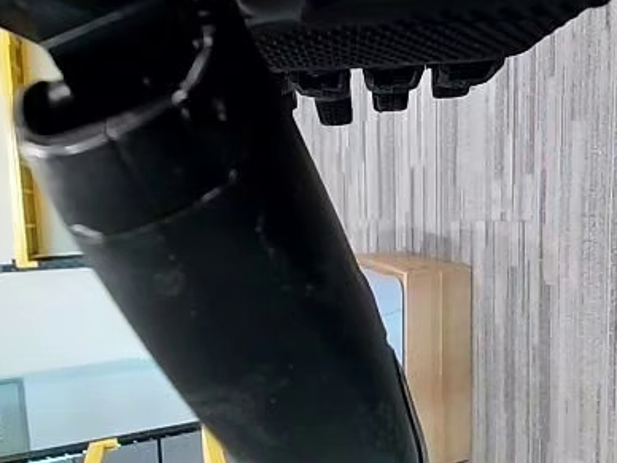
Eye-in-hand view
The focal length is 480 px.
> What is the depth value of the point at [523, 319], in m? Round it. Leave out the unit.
0.98
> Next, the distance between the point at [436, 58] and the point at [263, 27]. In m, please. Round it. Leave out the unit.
0.03
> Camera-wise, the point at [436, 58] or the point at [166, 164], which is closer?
point at [166, 164]
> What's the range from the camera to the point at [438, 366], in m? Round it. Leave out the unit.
1.10
